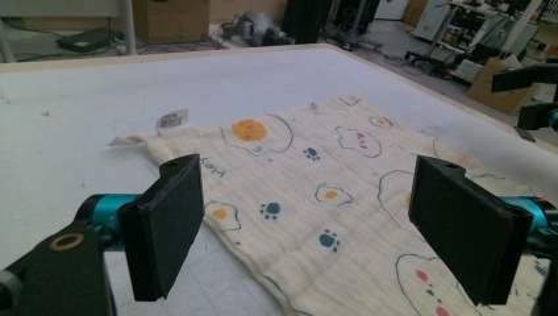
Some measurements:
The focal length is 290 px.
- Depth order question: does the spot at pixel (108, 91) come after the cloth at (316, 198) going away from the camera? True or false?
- true
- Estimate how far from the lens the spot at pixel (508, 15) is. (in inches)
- Depth: 122.3 in.
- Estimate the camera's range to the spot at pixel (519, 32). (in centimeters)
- Its depth is about 287.9 cm.
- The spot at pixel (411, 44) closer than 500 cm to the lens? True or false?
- true
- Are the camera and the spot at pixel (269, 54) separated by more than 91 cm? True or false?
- false
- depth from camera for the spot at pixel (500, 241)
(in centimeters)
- Roughly 6.3 cm from the viewpoint.
